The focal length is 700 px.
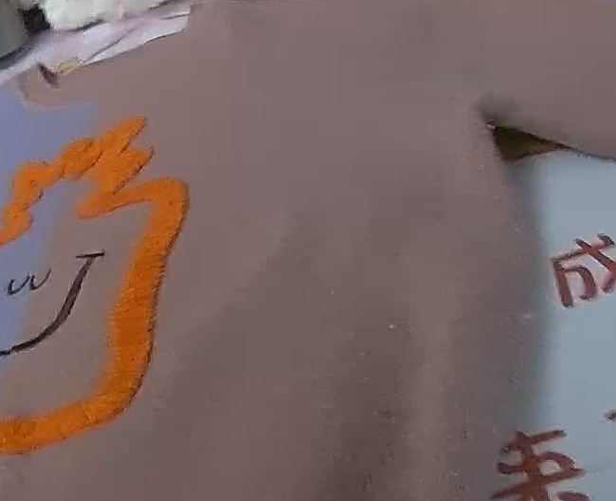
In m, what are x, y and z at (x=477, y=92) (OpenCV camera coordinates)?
(0.064, -0.063, 0.267)

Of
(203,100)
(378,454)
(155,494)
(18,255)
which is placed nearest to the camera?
(378,454)

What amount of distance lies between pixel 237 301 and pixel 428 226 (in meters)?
0.065

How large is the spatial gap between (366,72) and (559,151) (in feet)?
0.315

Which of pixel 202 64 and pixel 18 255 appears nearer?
pixel 18 255

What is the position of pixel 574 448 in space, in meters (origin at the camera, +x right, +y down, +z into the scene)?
(0.067, 0.049, 0.164)

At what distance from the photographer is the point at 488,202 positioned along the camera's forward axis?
22.5cm

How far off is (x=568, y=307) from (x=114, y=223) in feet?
0.586

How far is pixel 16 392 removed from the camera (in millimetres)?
230

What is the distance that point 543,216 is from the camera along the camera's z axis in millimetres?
226

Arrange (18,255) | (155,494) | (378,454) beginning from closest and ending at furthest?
(378,454) → (155,494) → (18,255)

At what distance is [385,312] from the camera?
0.671 ft

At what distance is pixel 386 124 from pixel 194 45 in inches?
6.24

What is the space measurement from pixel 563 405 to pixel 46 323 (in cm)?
18.2

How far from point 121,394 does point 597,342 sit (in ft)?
0.471

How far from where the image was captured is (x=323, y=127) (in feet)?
0.926

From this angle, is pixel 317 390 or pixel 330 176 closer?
pixel 317 390

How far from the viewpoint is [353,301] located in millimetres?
211

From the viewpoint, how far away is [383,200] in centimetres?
24.0

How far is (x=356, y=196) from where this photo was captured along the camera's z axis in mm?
245

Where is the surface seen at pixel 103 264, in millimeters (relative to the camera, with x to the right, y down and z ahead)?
(-78, 3, 265)

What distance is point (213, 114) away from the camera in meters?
0.318

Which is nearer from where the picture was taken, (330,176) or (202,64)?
(330,176)
